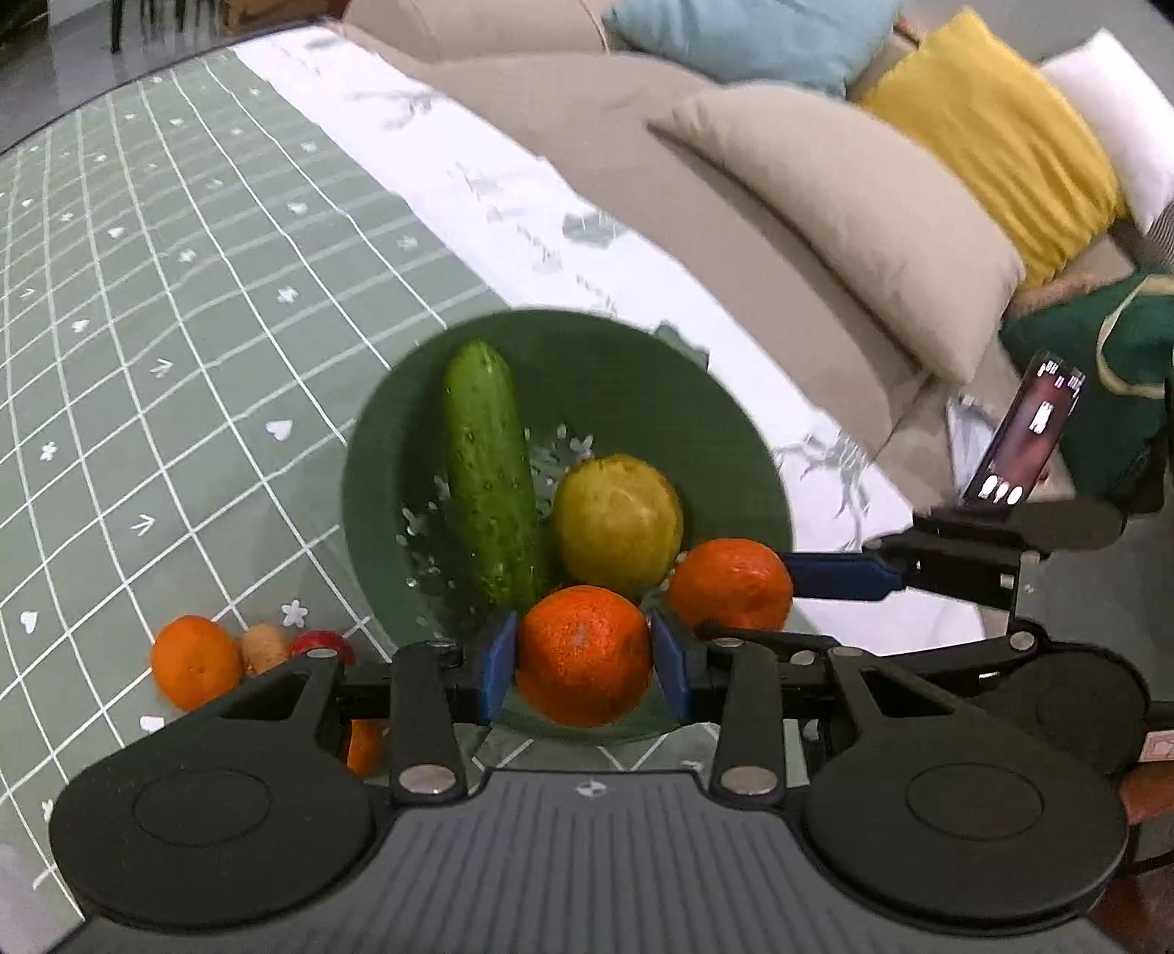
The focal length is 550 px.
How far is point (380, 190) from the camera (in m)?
0.375
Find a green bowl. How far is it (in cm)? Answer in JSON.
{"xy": [660, 381], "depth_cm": 27.5}
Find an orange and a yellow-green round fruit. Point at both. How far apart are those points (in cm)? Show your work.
Orange: at (585, 665), depth ≈ 12.8 cm
Yellow-green round fruit: at (617, 517), depth ≈ 24.1 cm
Difference across the image ≈ 3.3 cm
Depth difference = 24.1 − 12.8 = 11.3 cm
Straight-line distance = √(difference across the image² + depth difference²) = √(3.3² + 11.3²) = 11.8 cm
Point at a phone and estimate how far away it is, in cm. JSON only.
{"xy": [1027, 432], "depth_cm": 35.6}
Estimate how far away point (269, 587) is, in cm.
23.2
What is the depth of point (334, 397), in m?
0.286
